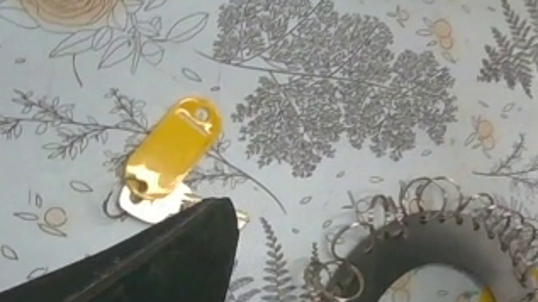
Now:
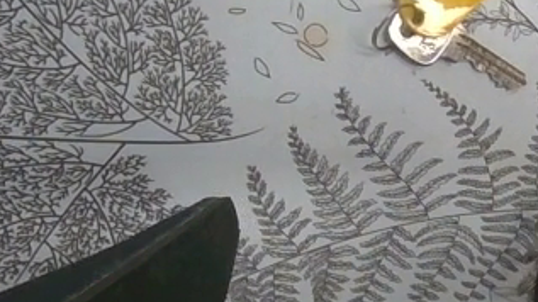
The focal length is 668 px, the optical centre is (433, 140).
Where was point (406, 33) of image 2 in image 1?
[135, 200]
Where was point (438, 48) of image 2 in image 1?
[166, 207]
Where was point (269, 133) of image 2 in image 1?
out of view
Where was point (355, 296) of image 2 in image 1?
out of view
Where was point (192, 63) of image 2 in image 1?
out of view
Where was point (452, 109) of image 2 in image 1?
hidden
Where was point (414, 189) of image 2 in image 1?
out of view
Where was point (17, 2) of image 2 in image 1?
out of view
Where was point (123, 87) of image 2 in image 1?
out of view
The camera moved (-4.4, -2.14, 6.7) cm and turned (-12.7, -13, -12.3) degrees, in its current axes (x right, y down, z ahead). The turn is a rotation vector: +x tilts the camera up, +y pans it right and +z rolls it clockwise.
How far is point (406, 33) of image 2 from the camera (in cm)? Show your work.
Same point in image 1: (135, 200)
Lens distortion: small
Corrected for the turn = (135, 200) rotated by (12.7, 13, 12.3) degrees = (309, 7)
Parallax in x = 309 − 406 = -97 px
Pixels from centre = 309 − 433 = -124 px
Depth = (focal length × move right − pixels from centre × move ahead) / parallax = (668 × (-4.4) − (-124) × 6.7) / (-97) = (-2939.2 − (-830.8)) / (-97) = -2108.4 / (-97) = 21.7 cm
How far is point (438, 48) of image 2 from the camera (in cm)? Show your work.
Same point in image 1: (166, 207)
Lens distortion: small
Corrected for the turn = (166, 207) rotated by (12.7, 13, 12.3) degrees = (335, 19)
Parallax in x = 335 − 438 = -103 px
Pixels from centre = 335 − 433 = -98 px
Depth = (focal length × move right − pixels from centre × move ahead) / parallax = (668 × (-4.4) − (-98) × 6.7) / (-103) = (-2939.2 − (-656.6)) / (-103) = -2282.6 / (-103) = 22.2 cm
